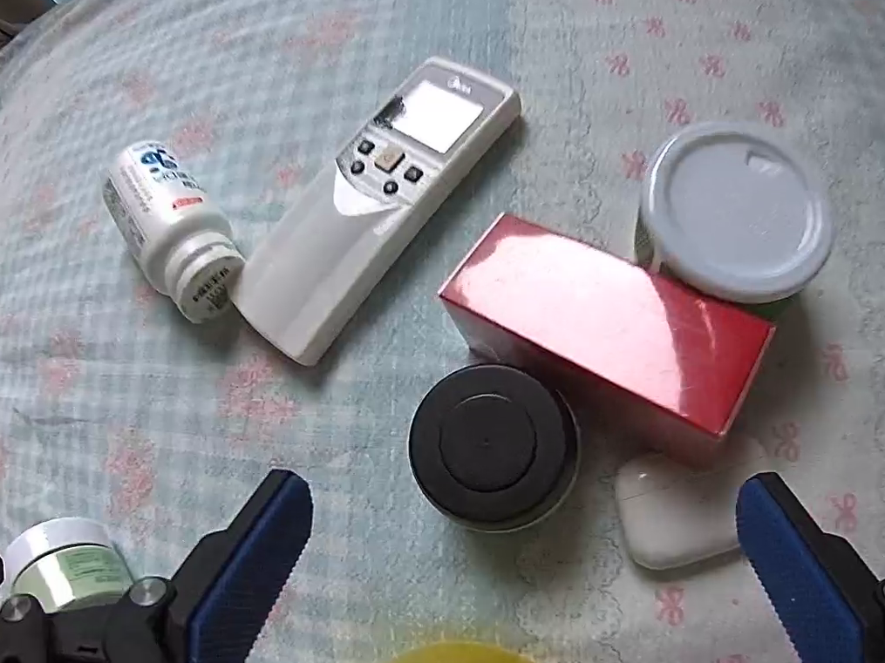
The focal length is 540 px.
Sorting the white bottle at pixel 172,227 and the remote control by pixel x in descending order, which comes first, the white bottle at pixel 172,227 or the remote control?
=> the remote control
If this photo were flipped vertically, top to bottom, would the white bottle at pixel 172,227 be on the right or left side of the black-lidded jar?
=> left
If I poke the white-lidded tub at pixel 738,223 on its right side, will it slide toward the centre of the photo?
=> yes
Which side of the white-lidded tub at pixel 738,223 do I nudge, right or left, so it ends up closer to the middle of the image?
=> right
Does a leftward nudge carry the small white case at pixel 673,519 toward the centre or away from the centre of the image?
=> toward the centre
